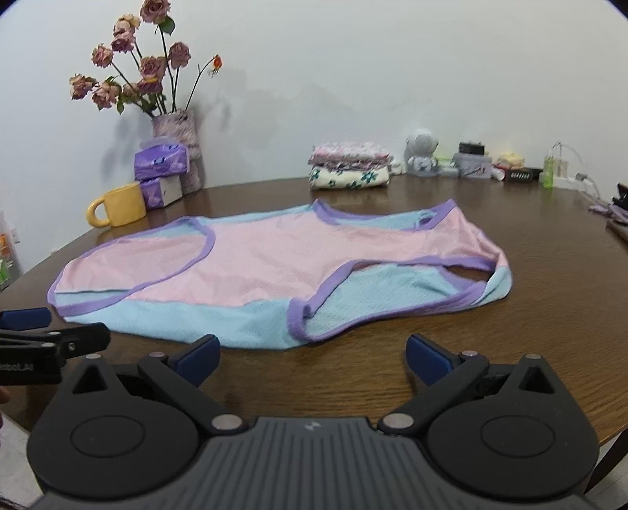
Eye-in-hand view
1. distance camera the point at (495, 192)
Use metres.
Somewhere near 0.534 m.
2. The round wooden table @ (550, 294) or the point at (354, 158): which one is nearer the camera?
Going with the round wooden table @ (550, 294).
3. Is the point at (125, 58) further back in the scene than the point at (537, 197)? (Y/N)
Y.
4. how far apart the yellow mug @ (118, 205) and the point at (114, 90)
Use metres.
My estimate is 0.323 m.
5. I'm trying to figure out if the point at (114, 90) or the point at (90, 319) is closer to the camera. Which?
I'd say the point at (90, 319).
